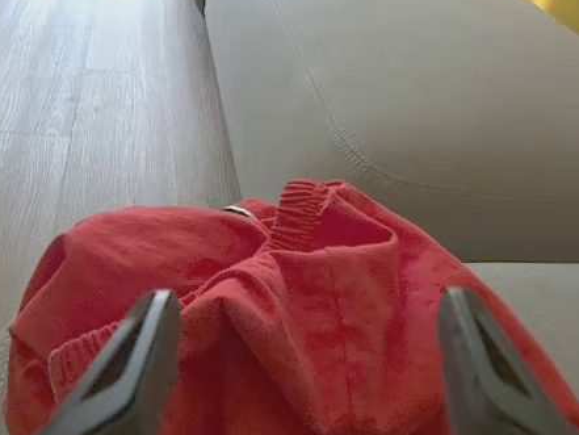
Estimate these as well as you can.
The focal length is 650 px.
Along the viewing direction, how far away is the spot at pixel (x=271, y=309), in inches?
8.5 in
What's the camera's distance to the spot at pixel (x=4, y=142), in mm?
1157 mm
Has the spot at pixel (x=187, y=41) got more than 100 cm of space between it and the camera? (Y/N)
Y
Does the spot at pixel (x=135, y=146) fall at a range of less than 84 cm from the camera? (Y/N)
N
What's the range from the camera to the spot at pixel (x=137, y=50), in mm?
1581 mm
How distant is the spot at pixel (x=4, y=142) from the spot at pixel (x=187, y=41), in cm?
65.4 cm
